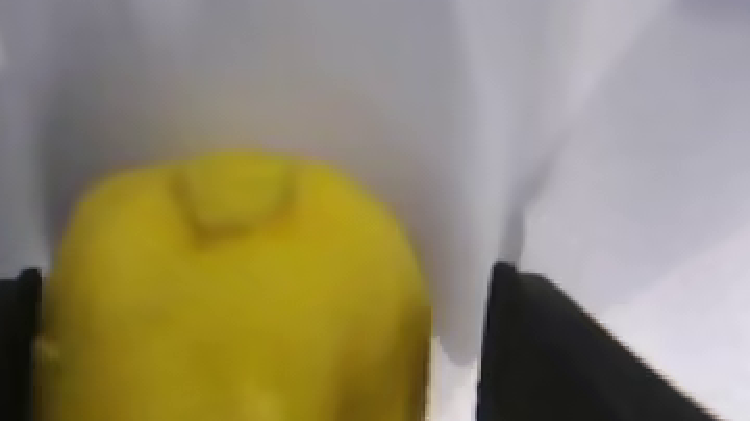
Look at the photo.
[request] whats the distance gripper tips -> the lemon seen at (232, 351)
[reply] About 1.9 cm.
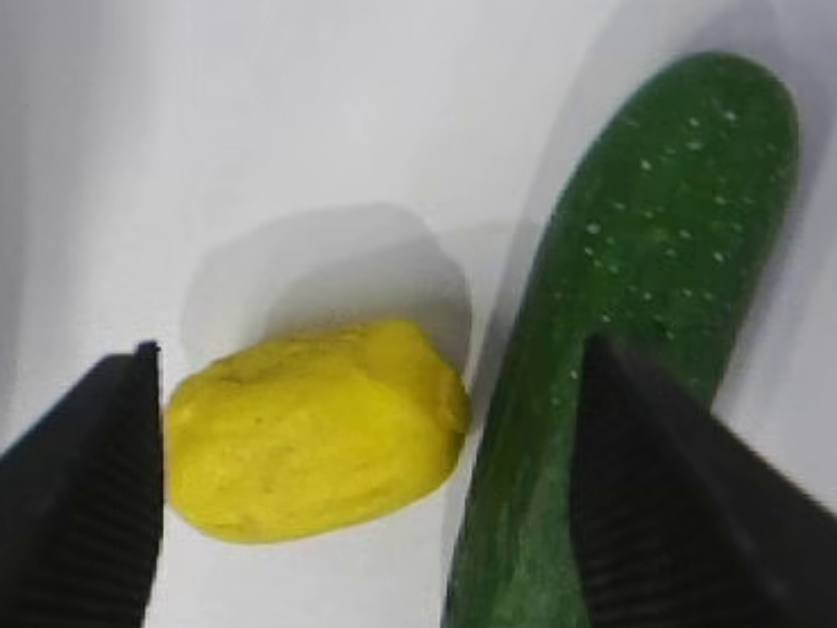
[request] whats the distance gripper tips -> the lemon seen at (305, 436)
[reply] About 13.2 cm.
